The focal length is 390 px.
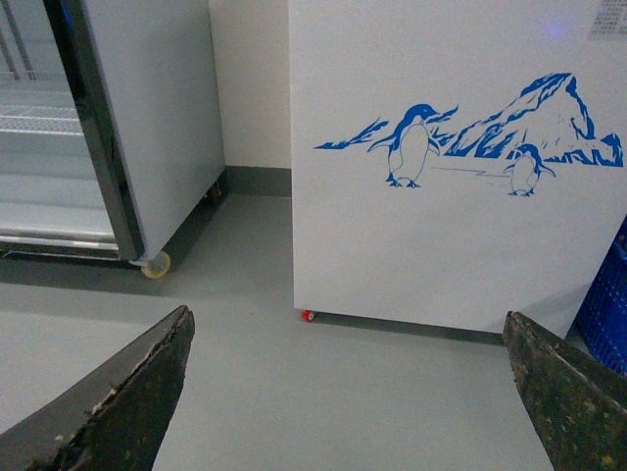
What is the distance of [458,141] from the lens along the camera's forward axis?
1.743 ft

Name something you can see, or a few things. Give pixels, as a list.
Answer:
- taller grey-white cabinet (147,108)

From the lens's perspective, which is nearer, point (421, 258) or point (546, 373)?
point (546, 373)

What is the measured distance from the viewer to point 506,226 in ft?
1.947

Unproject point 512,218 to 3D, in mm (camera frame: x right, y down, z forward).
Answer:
(301, -34, 586)

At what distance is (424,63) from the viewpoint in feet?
1.635

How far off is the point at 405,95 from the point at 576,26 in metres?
0.205

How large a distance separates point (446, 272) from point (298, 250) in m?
0.252

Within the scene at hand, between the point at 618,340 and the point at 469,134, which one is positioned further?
the point at 618,340

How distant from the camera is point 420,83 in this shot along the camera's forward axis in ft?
1.676

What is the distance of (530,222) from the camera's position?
58.4 centimetres

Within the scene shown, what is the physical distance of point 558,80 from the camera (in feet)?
1.552

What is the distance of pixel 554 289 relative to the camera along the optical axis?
637mm

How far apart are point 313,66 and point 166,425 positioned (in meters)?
0.517

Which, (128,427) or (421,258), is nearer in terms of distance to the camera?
(128,427)

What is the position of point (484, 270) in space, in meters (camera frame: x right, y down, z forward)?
(0.281, 0.048, 0.638)

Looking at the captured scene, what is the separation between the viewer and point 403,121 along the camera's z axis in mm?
530

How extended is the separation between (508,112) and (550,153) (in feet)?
0.272
